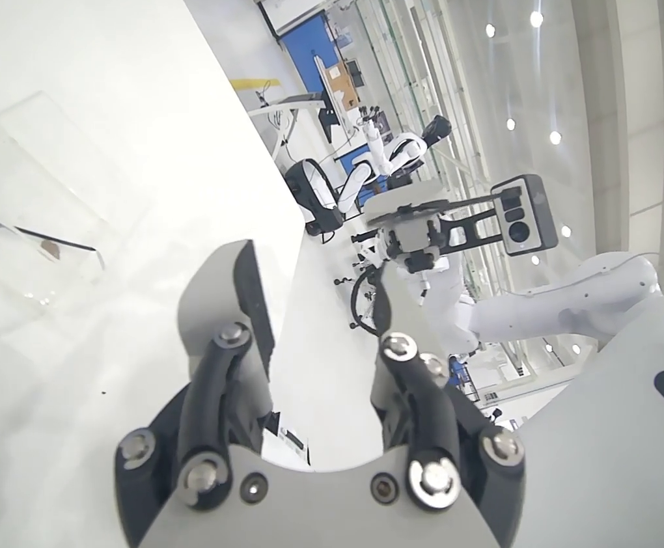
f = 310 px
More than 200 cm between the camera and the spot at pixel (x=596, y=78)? yes
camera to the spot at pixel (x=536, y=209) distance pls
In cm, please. 26.0
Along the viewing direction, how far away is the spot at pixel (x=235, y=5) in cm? 355.5
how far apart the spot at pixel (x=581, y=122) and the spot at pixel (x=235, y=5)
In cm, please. 466.4
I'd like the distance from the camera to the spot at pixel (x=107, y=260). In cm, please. 22.2
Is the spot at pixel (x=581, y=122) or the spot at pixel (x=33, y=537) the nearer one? spot at pixel (x=33, y=537)
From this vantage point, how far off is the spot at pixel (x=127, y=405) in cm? 19.8
